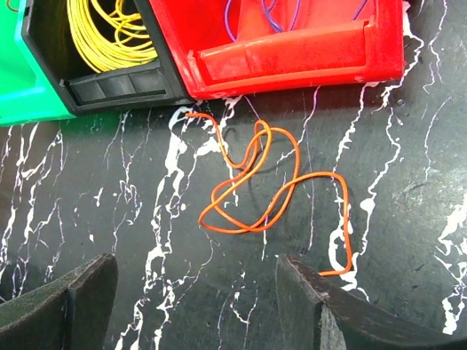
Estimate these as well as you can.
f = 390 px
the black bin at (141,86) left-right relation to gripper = left
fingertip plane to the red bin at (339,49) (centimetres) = 9.2
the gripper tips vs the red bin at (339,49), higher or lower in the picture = lower
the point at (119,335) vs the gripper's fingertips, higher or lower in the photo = lower
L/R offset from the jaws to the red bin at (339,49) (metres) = right: 0.068
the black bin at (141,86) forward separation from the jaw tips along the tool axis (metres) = 0.151
